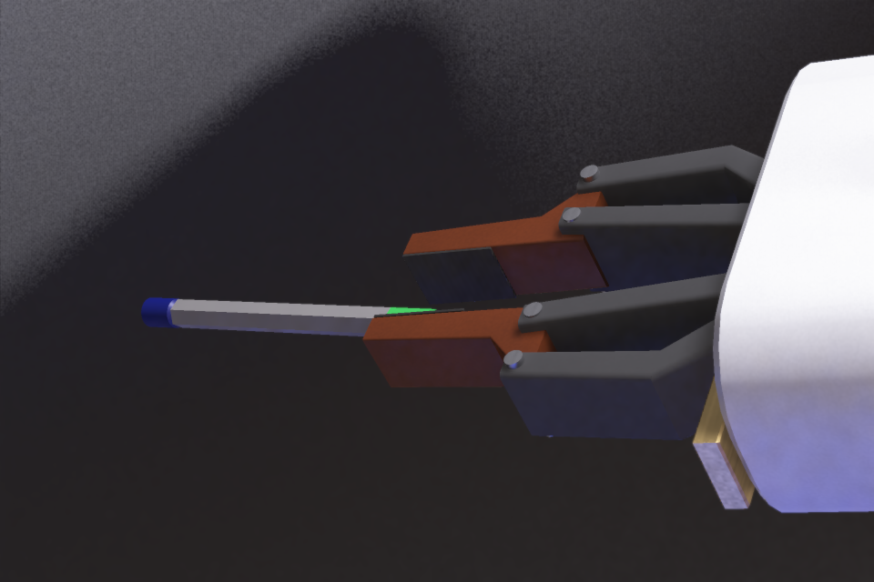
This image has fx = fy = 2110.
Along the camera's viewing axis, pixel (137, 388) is 63.4 cm out.
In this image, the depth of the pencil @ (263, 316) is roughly 53.2 cm.
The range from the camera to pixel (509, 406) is 80.2 cm.
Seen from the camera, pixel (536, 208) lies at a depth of 72.9 cm.
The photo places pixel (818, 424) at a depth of 41.3 cm.
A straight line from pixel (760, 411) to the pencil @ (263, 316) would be 15.9 cm long.
